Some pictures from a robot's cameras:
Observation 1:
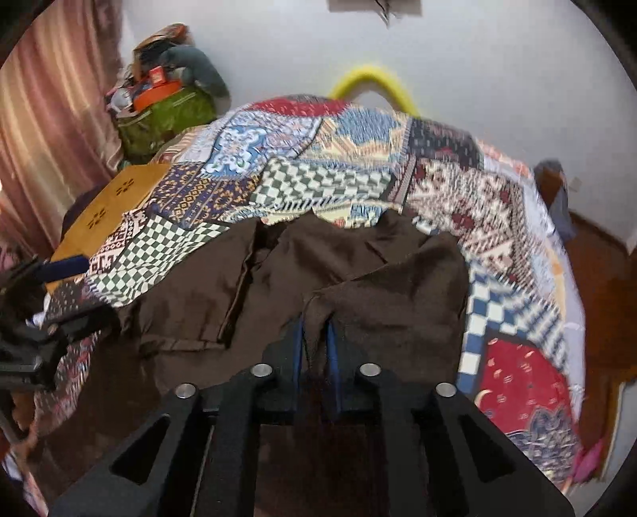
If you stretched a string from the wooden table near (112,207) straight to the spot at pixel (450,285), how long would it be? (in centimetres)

Estimated: 77.3 cm.

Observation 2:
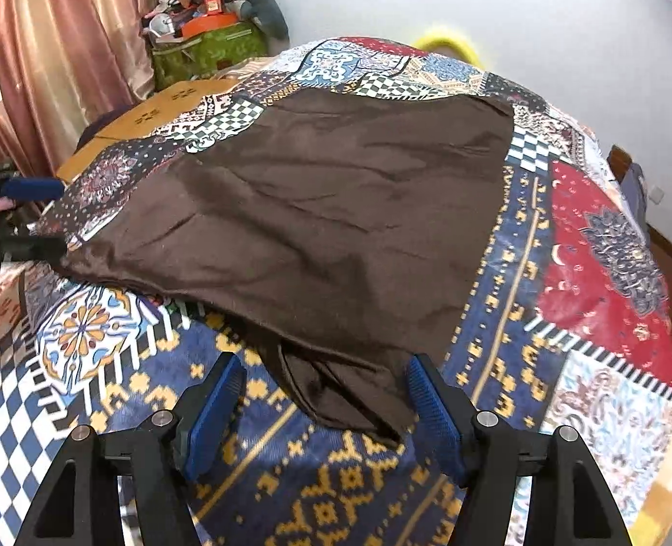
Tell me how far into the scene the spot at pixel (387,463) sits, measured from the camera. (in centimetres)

That's 10.1 cm.

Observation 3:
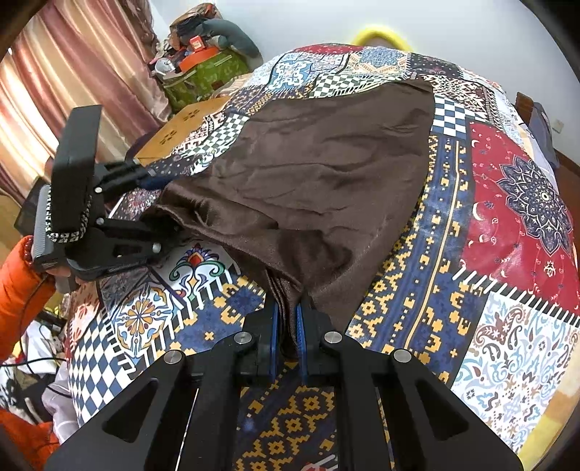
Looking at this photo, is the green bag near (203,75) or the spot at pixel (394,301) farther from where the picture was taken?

The green bag near (203,75) lies farther out.

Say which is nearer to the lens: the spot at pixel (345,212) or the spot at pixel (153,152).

Closer: the spot at pixel (345,212)

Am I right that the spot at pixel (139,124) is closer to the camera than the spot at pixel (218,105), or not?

no

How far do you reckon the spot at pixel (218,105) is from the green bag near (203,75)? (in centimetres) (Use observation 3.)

Straight line: 79.2 cm.

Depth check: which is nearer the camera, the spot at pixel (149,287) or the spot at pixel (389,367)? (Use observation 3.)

The spot at pixel (389,367) is nearer.

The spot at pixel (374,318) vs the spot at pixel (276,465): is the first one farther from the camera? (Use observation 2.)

yes

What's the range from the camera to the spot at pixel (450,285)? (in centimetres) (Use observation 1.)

It's about 14.6 cm away.

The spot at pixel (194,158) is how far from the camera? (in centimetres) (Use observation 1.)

Estimated at 47.2 cm.

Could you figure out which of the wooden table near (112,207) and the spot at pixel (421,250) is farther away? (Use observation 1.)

The wooden table near (112,207) is further away.

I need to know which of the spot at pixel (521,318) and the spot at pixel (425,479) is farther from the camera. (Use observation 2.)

Looks like the spot at pixel (521,318).

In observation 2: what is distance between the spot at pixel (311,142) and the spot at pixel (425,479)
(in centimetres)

approx 24.2 cm

